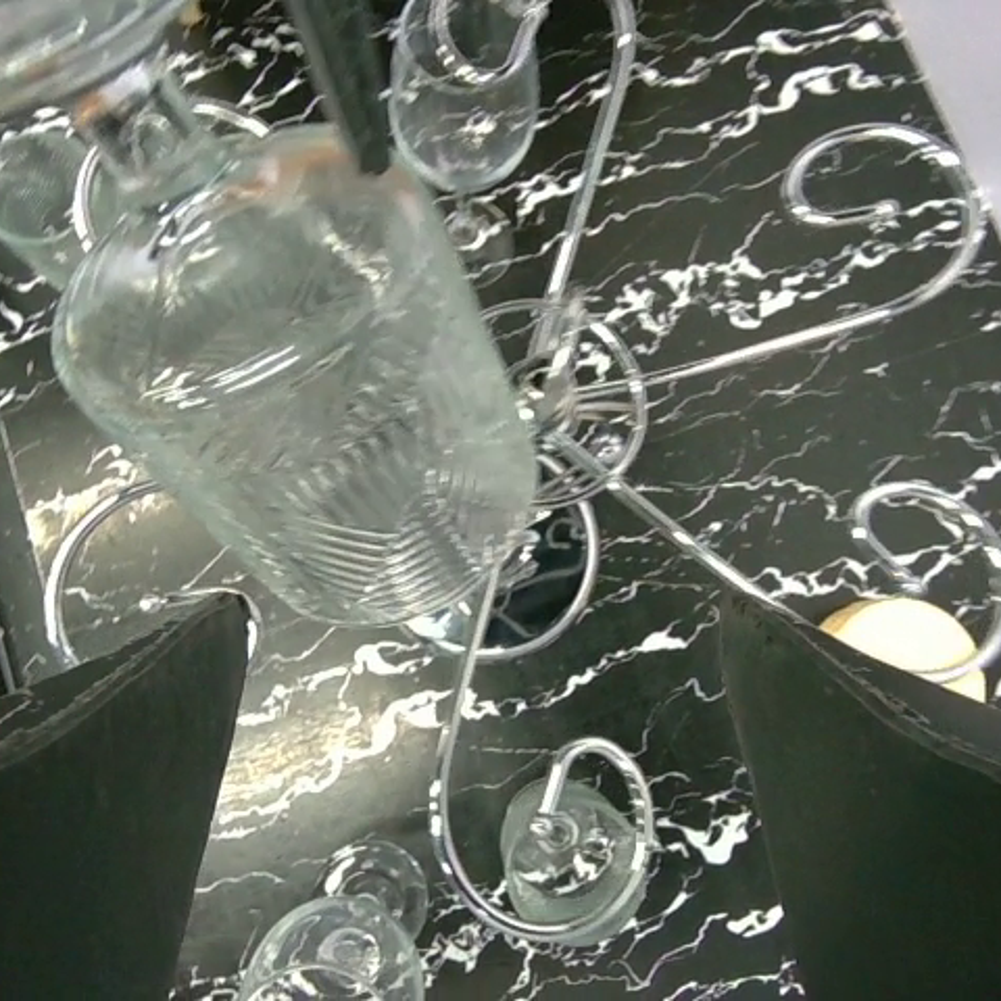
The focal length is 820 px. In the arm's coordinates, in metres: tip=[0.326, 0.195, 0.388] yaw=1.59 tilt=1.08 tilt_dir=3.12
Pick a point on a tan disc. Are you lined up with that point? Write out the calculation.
Tan disc: at (910, 635)
Where the gripper would land if it went straight down: (448, 666)
Gap right in the image ≈ 0.279 m
Gap up in the image ≈ 0.014 m
Image right, in the arm's axes = (cos(yaw), sin(yaw)) = (cos(1.59), sin(1.59)) = (-0.019, 1.000)
Image up, in the arm's axes = (-sin(yaw), cos(yaw)) = (-1.000, -0.019)
Move = gap right * image right + gap up * image up = 0.279 * (-0.019, 1.000) + 0.014 * (-1.000, -0.019) = (-0.019, 0.279) m
Goal = tip + move = (0.326, 0.195) + (-0.019, 0.279) = (0.307, 0.474) m
Length of the move = sqrt((-0.019)^2 + 0.279^2) = 0.280 m
Lined up (within 0.02 m)? 0.280 >= 0.02, so no
